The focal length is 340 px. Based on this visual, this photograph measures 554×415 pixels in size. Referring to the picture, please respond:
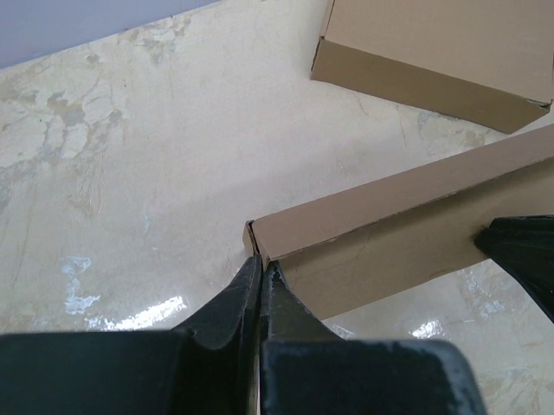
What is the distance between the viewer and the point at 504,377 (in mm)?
349

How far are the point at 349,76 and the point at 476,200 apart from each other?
0.250 meters

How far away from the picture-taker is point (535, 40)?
1.224 ft

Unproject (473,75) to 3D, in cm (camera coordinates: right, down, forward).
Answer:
(20.4, -14.4, 35.7)

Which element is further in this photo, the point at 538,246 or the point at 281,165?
the point at 281,165

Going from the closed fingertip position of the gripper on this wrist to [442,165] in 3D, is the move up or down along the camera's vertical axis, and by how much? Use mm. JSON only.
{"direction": "up", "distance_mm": 50}

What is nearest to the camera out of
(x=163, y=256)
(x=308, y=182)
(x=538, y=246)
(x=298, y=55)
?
(x=538, y=246)

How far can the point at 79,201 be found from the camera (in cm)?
35.3

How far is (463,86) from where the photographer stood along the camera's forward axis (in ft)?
1.189

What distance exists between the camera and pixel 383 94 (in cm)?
40.7

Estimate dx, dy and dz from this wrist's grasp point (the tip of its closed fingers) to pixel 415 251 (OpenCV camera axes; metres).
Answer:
(0.082, -0.002, 0.039)

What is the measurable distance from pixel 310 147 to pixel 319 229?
259 mm

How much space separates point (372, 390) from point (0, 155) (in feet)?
1.497

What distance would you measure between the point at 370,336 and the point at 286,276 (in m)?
0.223

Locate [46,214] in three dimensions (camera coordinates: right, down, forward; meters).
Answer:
(-0.245, 0.005, 0.347)

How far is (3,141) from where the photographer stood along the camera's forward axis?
1.182ft

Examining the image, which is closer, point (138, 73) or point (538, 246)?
point (538, 246)

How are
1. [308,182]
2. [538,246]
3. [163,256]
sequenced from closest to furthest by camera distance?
[538,246] → [163,256] → [308,182]

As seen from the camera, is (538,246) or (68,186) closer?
(538,246)

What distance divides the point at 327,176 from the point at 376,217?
9.43 inches

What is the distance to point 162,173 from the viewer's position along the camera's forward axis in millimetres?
367

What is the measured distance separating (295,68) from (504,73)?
0.757 ft

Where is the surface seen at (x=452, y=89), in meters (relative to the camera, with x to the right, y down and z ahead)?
(0.189, -0.134, 0.372)

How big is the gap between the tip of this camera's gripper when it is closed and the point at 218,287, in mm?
212

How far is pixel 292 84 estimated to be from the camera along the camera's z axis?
1.332ft

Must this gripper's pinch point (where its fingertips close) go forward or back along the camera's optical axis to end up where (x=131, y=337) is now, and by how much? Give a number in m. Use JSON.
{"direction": "back", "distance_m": 0.115}

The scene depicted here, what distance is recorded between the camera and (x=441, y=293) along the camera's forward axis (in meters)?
0.363
